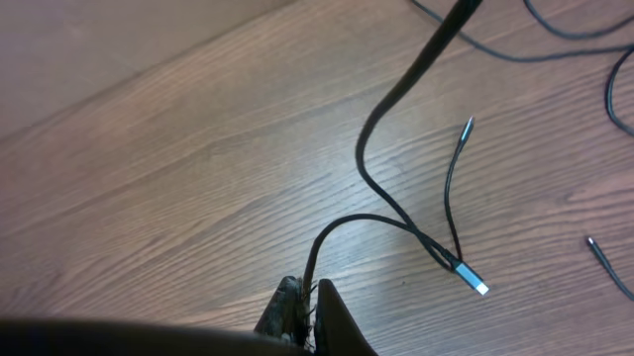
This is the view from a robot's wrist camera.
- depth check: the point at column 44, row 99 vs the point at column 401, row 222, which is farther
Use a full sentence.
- Ranking the point at column 44, row 99 and the point at column 401, row 222 by depth, the farther comes out as the point at column 44, row 99.
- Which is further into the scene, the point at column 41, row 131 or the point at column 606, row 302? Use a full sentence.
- Ranking the point at column 41, row 131 and the point at column 606, row 302 by depth, the farther comes out as the point at column 41, row 131.
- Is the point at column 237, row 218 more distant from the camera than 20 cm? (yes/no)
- Yes.
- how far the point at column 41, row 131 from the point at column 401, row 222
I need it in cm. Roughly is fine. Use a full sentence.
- The point at column 41, row 131 and the point at column 401, row 222 sit about 60 cm from each other.
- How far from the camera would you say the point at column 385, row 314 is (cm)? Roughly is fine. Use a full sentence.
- The camera's distance to the point at column 385, row 314 comes out to 39 cm.
